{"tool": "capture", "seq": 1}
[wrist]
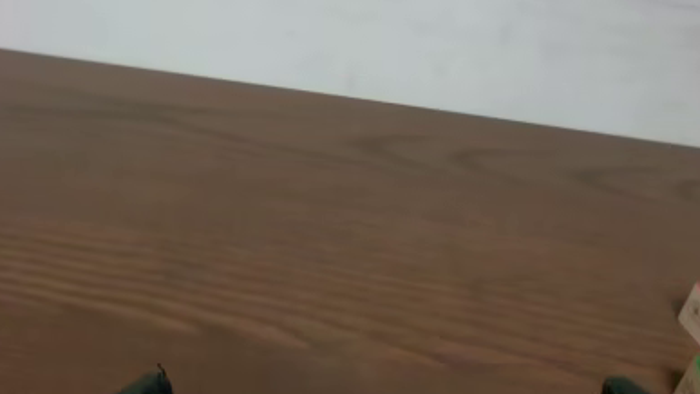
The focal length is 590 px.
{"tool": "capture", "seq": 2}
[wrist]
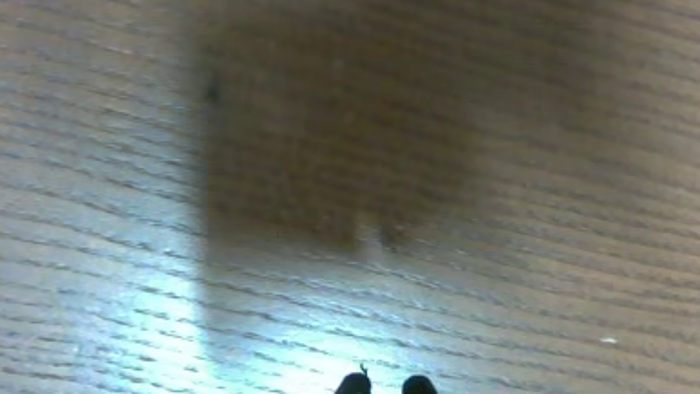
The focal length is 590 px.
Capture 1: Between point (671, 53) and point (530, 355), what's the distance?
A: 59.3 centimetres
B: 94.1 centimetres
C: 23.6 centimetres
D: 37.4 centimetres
D
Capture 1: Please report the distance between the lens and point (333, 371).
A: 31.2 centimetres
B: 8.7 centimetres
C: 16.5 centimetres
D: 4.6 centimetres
A
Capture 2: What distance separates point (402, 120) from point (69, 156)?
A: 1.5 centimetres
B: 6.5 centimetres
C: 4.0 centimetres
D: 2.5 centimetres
B
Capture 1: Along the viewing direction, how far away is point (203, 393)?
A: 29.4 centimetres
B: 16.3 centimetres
A
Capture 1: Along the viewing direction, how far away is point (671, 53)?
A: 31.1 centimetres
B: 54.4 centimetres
B
